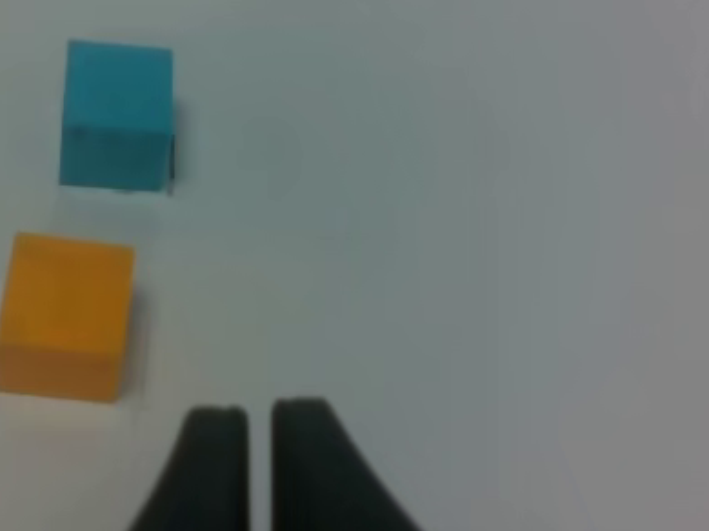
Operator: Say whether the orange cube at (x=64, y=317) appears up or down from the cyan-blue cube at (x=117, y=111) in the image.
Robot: down
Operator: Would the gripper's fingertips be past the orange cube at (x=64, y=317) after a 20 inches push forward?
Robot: Yep.
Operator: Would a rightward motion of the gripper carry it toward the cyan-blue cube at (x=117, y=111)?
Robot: Nope.
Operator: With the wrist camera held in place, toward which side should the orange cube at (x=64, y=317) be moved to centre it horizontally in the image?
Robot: right
